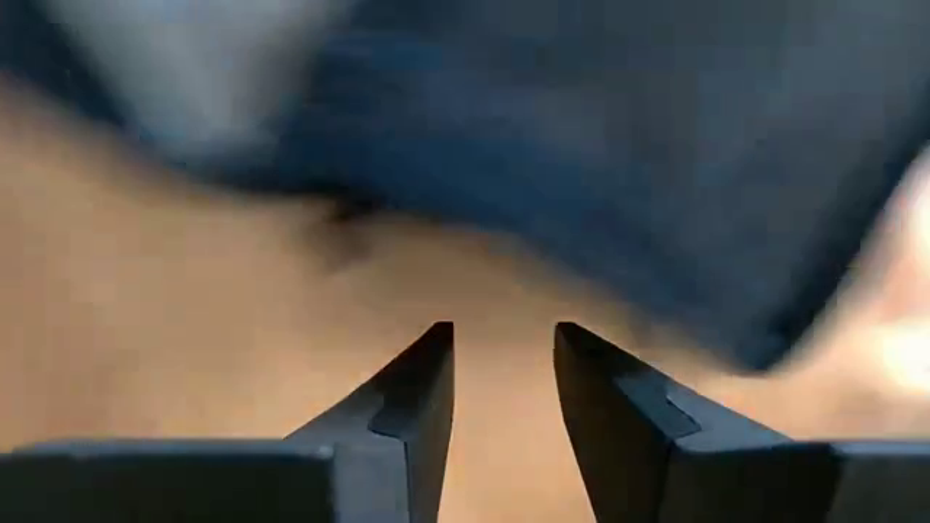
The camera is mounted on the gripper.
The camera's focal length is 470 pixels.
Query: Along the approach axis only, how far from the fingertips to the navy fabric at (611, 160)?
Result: 2.8 in.
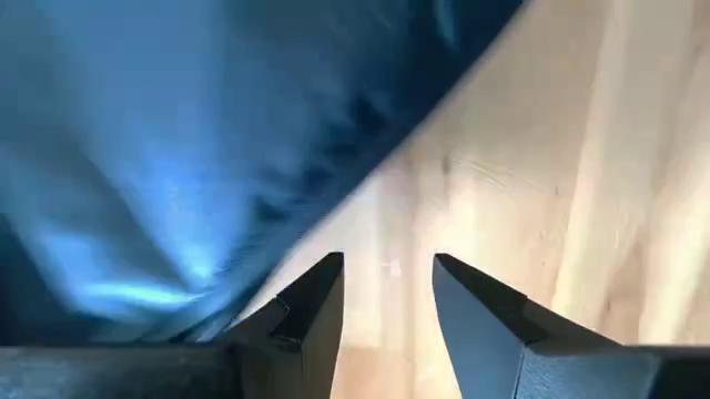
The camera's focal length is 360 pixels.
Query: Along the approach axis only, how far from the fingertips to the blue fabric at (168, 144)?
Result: 3.3 in.
